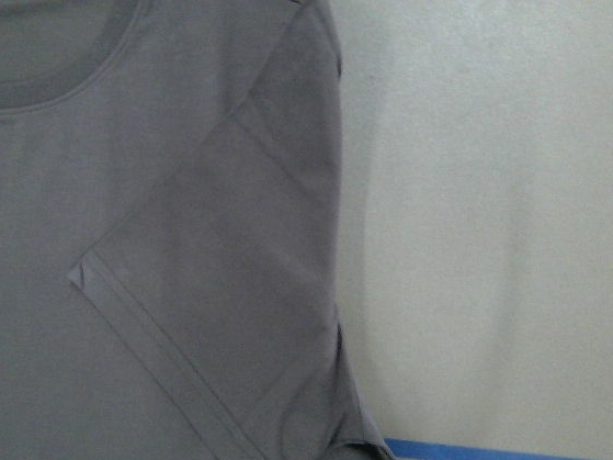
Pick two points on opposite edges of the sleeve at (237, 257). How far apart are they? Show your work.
Physical size ≈ 15.9 cm
Edge pixels: (72, 282), (335, 243)
Size in pixels = √((335 - 72)² + (282 - 243)²) = 266 px
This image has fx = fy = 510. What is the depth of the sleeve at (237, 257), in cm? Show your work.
Distance = focal length × physical size / size in pixels = 510 × 15.9 / 266 = 30.5 cm
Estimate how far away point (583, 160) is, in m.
0.259
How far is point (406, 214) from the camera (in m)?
0.275
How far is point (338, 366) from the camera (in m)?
0.275
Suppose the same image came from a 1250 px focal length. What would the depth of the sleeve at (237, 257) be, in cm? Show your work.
Distance = focal length × physical size / size in pixels = 1250 × 15.9 / 266 = 74.7 cm
